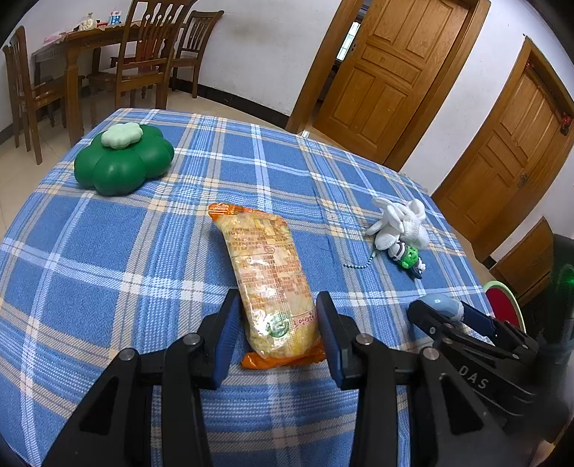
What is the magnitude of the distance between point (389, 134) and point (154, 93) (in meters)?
2.22

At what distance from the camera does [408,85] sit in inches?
53.03

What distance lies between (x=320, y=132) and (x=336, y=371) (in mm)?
2233

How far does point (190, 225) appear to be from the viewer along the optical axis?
0.15 metres

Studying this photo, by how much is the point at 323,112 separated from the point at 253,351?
2.21m

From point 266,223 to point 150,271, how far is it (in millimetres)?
77

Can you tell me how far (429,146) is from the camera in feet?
4.53

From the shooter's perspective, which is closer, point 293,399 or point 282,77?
point 293,399

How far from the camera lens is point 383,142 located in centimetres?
172.3

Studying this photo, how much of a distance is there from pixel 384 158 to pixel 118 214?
79.58 inches

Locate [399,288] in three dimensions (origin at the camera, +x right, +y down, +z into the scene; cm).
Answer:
(10.0, 4.8, 17.9)

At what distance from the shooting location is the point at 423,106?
4.253ft

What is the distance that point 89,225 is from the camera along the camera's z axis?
11.5 centimetres

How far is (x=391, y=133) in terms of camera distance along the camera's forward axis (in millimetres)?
1638

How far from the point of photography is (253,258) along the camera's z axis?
11.7 cm

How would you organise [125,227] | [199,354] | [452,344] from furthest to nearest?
[125,227], [452,344], [199,354]

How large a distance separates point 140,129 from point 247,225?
132mm

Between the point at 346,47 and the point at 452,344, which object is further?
the point at 346,47

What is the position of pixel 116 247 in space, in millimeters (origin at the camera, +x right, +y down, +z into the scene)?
(-109, 9, 115)

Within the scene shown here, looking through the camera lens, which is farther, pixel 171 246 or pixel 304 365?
pixel 171 246

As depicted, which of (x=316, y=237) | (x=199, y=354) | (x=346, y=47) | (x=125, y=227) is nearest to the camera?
(x=199, y=354)

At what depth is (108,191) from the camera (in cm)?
13.0

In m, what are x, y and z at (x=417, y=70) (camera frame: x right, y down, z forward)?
(1.045, -1.299, 1.229)
